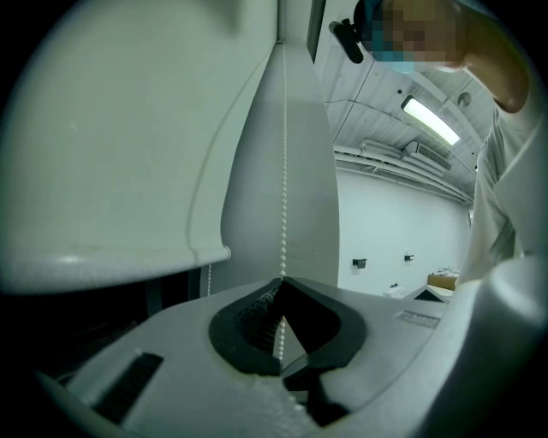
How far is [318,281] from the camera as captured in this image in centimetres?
18.9

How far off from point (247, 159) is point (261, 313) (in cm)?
24.0

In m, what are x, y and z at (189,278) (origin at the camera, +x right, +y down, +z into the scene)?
(-0.125, 0.088, 0.156)

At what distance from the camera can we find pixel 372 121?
122.4 centimetres

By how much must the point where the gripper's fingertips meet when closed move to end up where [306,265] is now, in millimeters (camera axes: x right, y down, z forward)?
(39, 22, 85)

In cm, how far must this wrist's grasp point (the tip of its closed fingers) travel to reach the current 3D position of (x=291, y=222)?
11.0

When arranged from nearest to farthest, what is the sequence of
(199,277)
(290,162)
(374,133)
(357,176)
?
(199,277) → (290,162) → (374,133) → (357,176)

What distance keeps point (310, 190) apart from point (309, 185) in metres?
0.01

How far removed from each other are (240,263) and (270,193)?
12.5cm

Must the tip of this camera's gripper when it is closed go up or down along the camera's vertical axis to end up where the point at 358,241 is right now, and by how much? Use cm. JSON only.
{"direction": "down", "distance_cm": 28.5}

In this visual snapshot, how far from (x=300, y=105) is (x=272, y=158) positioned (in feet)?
0.63

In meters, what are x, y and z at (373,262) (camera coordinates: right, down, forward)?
(1.409, 0.643, 1.556)

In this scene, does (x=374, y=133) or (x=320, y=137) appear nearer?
(x=320, y=137)

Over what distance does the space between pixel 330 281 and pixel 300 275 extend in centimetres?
5.2

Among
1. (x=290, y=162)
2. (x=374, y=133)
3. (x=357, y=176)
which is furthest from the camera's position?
(x=357, y=176)

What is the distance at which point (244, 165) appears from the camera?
0.23m

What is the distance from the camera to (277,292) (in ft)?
0.31

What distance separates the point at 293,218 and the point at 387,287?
2284 mm

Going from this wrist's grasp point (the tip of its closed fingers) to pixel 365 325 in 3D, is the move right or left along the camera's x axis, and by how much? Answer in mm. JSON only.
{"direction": "right", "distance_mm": 33}

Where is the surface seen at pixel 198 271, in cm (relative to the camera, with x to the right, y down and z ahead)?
(-12.3, 8.5, 17.7)

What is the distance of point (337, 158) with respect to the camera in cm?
158.8

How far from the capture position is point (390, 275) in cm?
147.3

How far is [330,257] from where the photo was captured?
7.78 inches

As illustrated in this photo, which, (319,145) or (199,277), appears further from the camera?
(319,145)

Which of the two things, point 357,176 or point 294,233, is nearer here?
point 294,233

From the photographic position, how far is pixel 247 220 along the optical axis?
208 mm

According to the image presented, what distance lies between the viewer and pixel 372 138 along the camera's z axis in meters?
1.47
